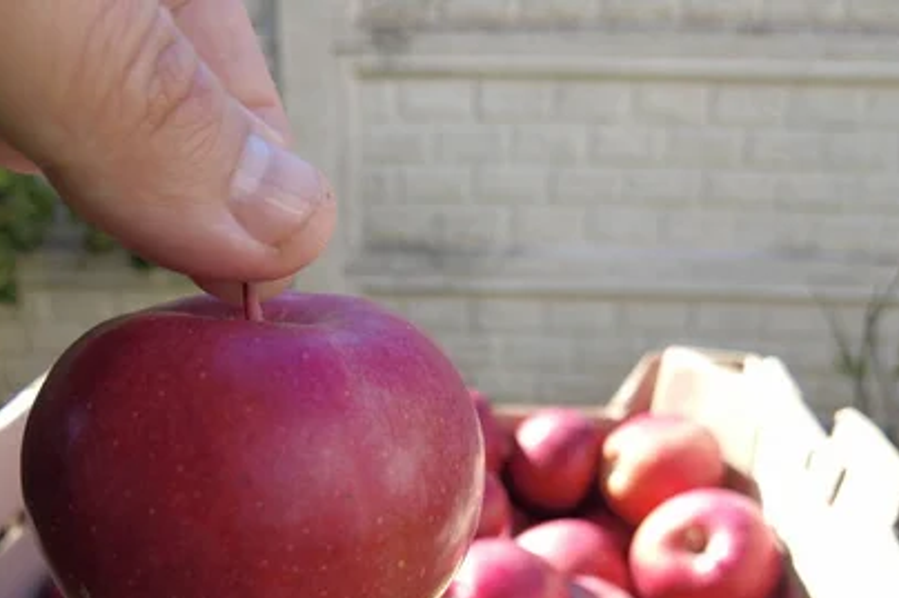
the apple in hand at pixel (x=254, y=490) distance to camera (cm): 27.2
